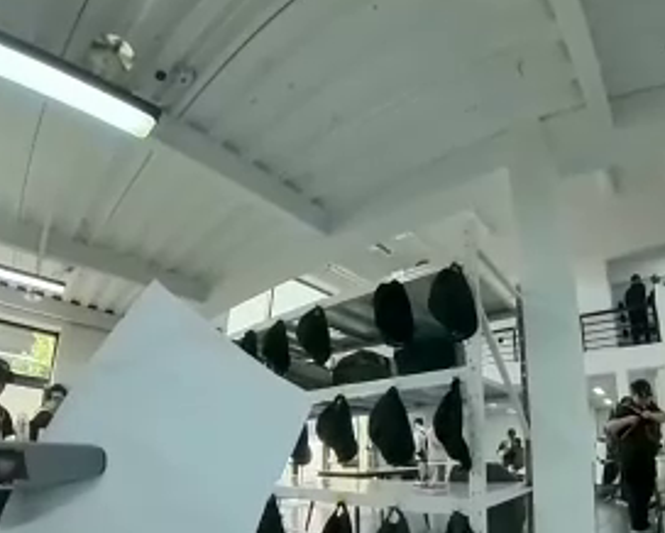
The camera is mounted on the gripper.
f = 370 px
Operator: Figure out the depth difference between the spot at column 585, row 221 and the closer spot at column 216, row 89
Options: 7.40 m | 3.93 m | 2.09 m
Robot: 3.93 m
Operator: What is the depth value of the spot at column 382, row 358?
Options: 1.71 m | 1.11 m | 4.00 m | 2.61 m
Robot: 1.71 m
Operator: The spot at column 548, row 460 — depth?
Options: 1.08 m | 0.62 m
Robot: 1.08 m
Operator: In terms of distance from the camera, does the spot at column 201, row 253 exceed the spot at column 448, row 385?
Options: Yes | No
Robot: Yes
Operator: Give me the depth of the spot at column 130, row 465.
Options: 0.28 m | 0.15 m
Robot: 0.28 m
